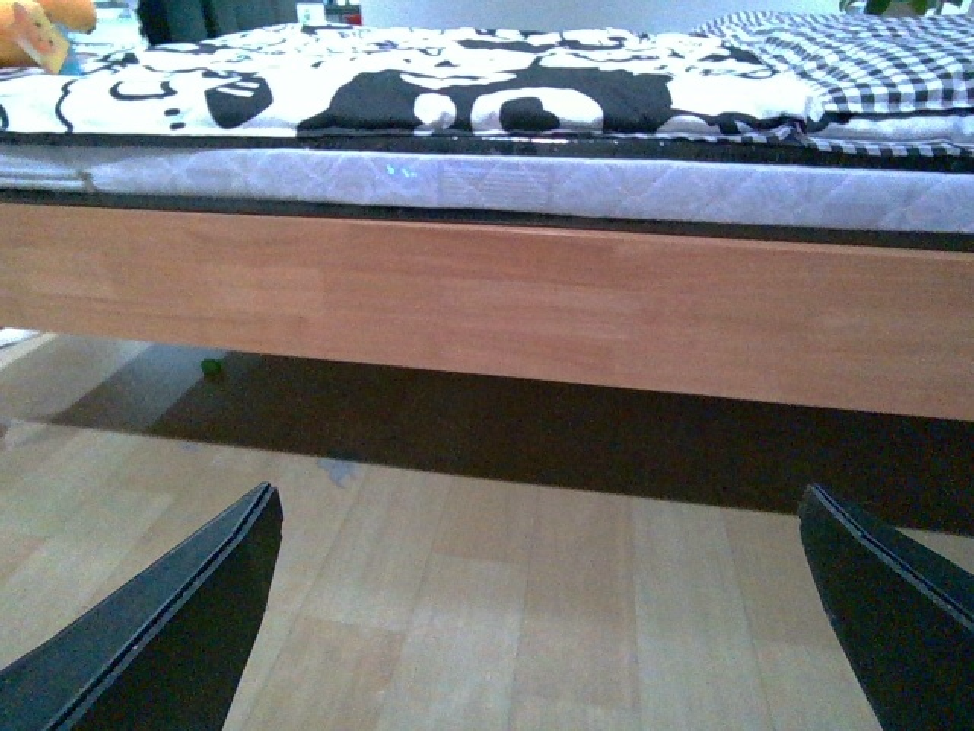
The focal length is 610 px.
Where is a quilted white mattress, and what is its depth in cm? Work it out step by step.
Position in the image: (802, 197)
Opposite edges: (486, 209), (488, 157)
Span in the image = sqrt((488 - 486)^2 + (209 - 157)^2) = 52 px
True span ≈ 5.0 cm
Depth = focal length * true span / span in the image = 610 * 5.0 / 52 = 58.7 cm
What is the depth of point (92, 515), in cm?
84.5
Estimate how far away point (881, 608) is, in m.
0.081
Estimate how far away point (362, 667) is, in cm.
64.5
